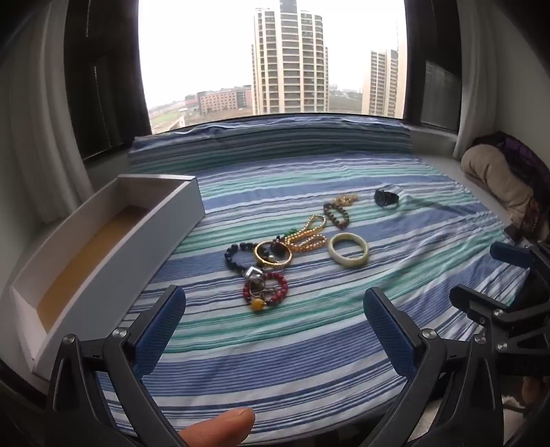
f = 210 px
> Quick one: depth of the spot at (256,263)?
A. 22 centimeters
B. 36 centimeters
B.
> Checking: how far is the spot at (221,123) from the spot at (266,266)?
A. 59 centimeters
B. 117 centimeters
A.
> Straight-line distance, the spot at (382,222) to the spot at (163,104)?
A. 37 centimeters
B. 142 centimeters
C. 91 centimeters
D. 58 centimeters
C.
> How far off is the spot at (267,246) from whoever took this picture?
A. 22 centimeters
B. 40 centimeters
B.
> Next, the distance between the spot at (256,263) and the spot at (174,343).
A. 4 centimeters
B. 9 centimeters
C. 40 centimeters
D. 19 centimeters
D.
> Depth reading at the spot at (221,123)?
A. 70 centimeters
B. 115 centimeters
C. 191 centimeters
A.
> closer one? the spot at (266,266) / the spot at (382,222)
A. the spot at (266,266)
B. the spot at (382,222)
A.
